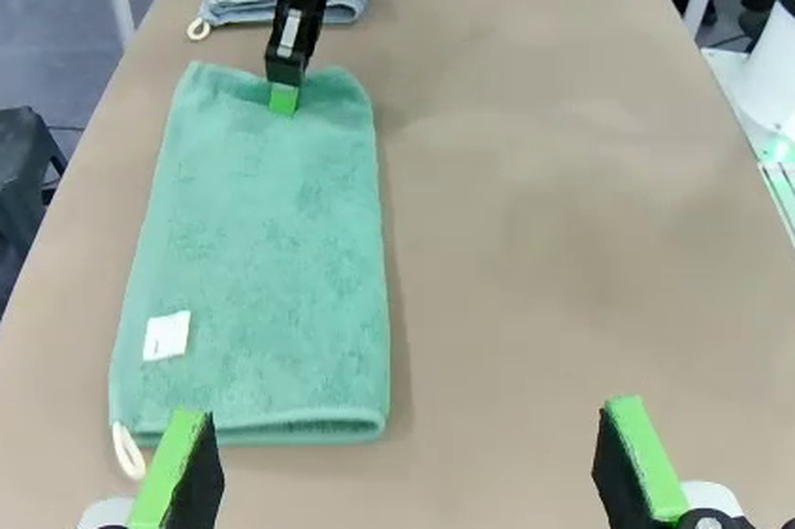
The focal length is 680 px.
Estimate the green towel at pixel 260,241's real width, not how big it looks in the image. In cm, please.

17.1 cm

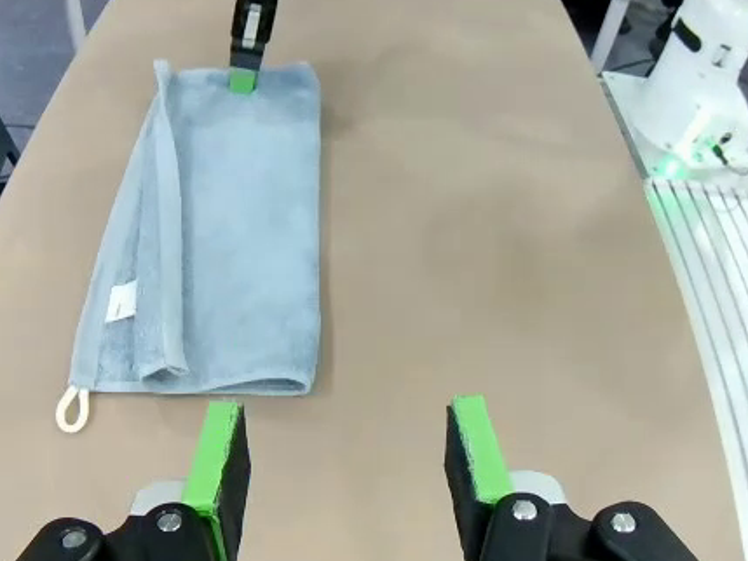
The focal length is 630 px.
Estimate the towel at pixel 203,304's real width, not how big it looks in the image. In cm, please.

17.3 cm

